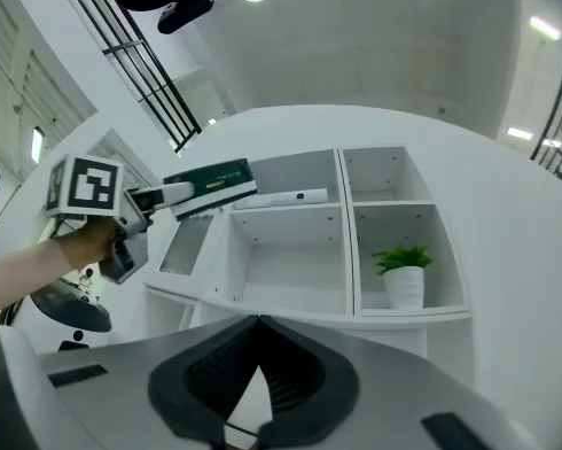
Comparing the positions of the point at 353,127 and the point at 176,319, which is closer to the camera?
the point at 176,319

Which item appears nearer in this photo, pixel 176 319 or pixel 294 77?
pixel 176 319

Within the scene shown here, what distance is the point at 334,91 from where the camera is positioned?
285.1 centimetres

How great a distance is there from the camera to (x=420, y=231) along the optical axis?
0.51 metres

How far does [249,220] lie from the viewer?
24.86 inches

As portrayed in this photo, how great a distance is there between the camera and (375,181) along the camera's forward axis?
2.455 ft

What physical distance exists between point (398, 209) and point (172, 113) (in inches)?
115.18

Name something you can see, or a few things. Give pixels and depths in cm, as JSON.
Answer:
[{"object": "held pack", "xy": [211, 188], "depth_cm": 27.7}]

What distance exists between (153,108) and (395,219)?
114.57 inches

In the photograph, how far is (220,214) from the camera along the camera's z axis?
601 mm

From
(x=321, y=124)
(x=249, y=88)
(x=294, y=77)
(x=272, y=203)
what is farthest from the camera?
(x=249, y=88)

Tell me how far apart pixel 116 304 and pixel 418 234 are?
5.465 ft

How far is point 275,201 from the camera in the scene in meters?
0.58

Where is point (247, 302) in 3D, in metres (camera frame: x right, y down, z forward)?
(-0.130, 0.306, 0.635)

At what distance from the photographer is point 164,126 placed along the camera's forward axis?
6.260 feet

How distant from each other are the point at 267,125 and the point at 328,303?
5.544 ft

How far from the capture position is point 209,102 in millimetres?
3505

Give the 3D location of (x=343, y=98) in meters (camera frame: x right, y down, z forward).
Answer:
(1.255, -2.462, 2.916)
